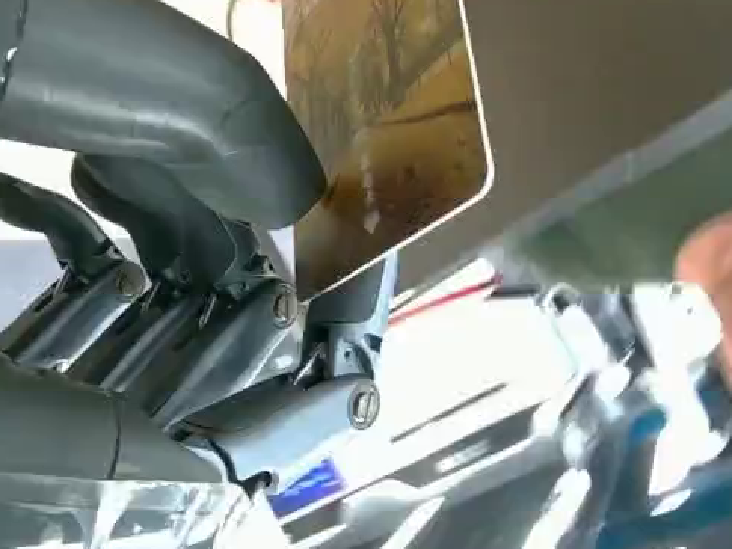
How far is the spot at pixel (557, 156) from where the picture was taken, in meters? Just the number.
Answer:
0.318
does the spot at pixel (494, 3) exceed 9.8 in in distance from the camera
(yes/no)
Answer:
Yes.
